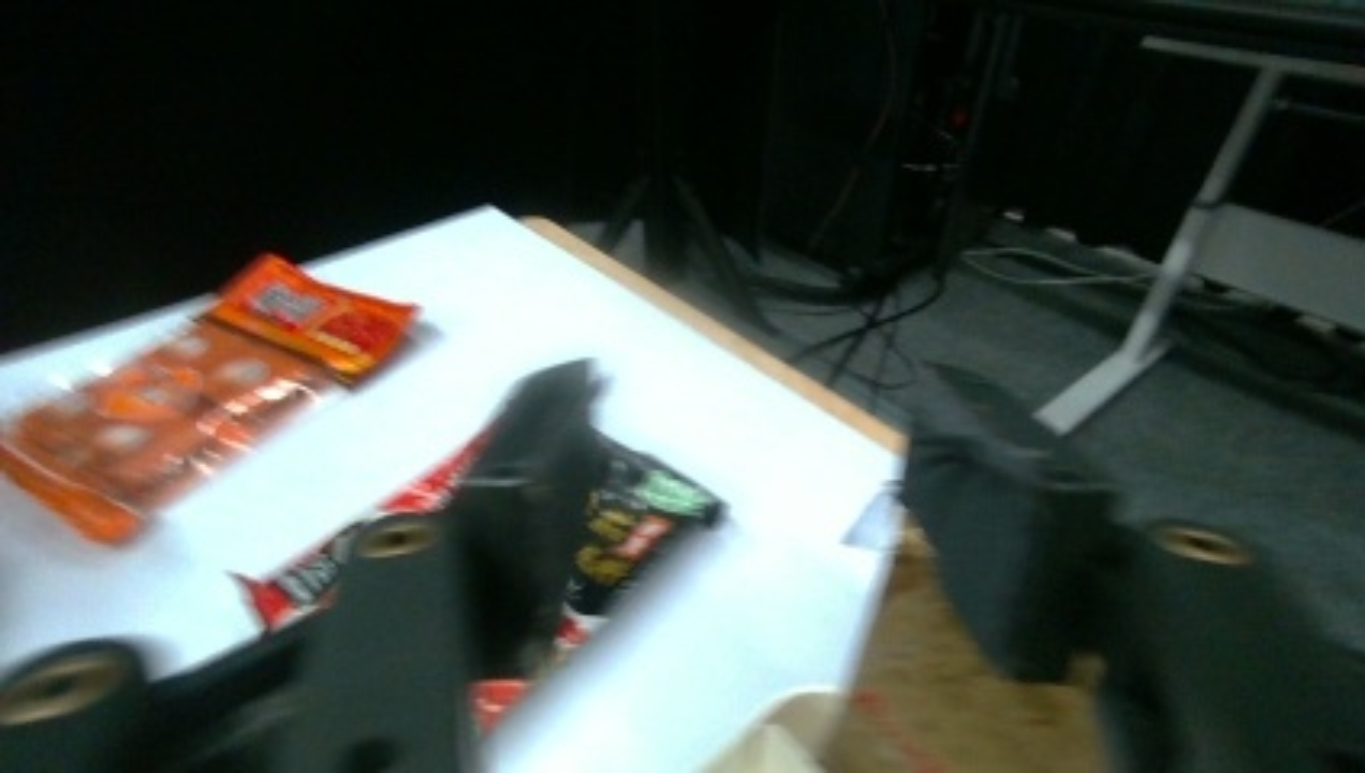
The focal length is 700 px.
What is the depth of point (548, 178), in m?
1.561
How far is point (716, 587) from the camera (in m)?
0.374
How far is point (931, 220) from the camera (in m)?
1.780
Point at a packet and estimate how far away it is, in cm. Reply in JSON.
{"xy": [120, 442], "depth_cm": 42.8}
